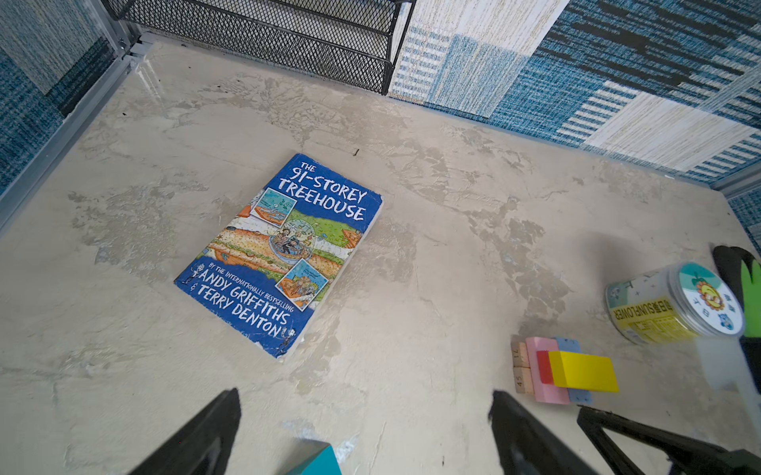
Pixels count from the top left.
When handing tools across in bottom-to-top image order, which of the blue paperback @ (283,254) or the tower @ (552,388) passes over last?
the blue paperback
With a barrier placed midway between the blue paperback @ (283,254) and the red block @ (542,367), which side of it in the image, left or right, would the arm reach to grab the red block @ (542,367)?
right
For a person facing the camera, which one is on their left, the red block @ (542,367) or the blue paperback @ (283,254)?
the red block
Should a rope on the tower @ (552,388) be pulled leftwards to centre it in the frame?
yes
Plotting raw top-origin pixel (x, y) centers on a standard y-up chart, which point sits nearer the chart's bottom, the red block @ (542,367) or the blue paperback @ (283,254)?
the blue paperback
